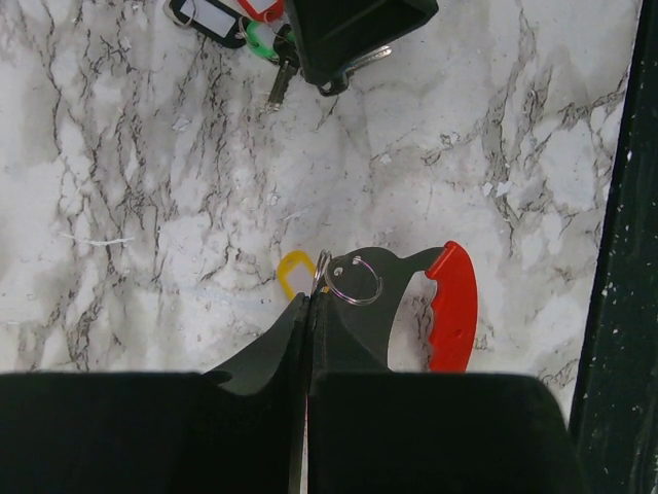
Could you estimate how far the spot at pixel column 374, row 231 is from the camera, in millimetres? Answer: 246 millimetres
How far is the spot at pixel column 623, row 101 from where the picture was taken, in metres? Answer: 0.26 metres
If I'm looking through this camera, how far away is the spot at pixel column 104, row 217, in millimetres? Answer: 230 millimetres
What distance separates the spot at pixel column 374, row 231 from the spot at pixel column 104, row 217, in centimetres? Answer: 16 centimetres
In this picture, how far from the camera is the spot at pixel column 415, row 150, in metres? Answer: 0.25 metres
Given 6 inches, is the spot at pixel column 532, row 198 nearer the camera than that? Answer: No
